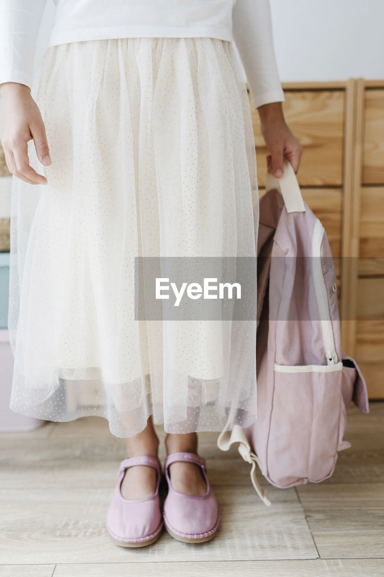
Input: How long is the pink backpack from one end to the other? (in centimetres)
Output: 42.2 centimetres
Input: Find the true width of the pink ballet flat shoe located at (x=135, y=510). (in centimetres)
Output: 7.0 centimetres
